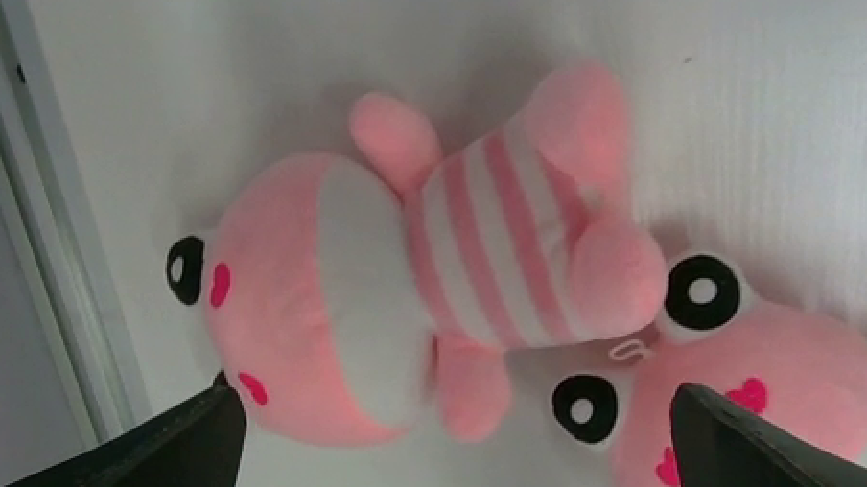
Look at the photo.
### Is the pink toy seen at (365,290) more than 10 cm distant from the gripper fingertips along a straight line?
Yes.

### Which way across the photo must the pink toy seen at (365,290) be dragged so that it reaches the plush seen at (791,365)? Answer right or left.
Right.

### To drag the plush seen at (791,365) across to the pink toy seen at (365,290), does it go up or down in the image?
Up.

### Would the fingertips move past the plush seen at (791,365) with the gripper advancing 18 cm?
Yes.

